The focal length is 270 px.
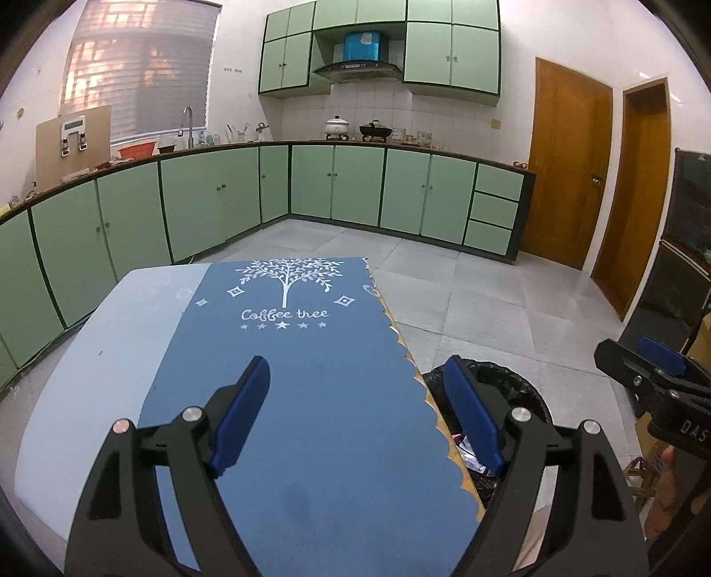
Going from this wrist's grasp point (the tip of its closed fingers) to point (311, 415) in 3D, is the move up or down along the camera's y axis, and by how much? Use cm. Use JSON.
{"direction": "down", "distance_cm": 9.2}

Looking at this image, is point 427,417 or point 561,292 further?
point 561,292

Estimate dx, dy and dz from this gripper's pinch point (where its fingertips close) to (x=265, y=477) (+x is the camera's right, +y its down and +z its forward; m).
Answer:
(-0.082, 0.130, 0.060)

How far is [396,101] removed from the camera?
2.220 meters

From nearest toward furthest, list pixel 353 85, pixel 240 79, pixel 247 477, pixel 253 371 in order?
pixel 253 371 < pixel 247 477 < pixel 240 79 < pixel 353 85

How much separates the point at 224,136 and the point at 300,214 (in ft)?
3.700

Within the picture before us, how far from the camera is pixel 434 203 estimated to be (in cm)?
207.2

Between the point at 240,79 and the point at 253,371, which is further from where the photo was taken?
the point at 240,79

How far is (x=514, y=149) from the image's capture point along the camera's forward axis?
2017 millimetres

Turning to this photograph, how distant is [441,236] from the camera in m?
2.175

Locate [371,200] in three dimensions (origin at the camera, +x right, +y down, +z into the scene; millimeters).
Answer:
(117, -785, 2264)

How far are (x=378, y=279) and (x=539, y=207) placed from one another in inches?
74.44

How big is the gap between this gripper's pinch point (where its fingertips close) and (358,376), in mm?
190

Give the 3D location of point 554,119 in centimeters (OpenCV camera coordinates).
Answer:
(186.2, -163.3, 168.9)

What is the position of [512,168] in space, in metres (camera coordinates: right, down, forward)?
(1.171, -0.933, 1.686)

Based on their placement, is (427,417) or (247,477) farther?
(427,417)

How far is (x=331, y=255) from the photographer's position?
6.187 feet

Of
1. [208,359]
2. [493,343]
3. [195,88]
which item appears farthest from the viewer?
[195,88]

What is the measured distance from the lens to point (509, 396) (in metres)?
0.572

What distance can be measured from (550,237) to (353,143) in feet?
6.965

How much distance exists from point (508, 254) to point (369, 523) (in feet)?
7.435

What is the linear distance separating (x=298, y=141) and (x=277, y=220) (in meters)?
0.801

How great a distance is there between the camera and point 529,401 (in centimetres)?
52.7

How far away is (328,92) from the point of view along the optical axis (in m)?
2.391

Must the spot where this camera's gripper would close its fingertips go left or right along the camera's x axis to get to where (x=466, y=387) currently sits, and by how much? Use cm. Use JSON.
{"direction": "right", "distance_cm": 4.0}

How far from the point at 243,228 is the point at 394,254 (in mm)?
1243

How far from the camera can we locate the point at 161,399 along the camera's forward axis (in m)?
0.235
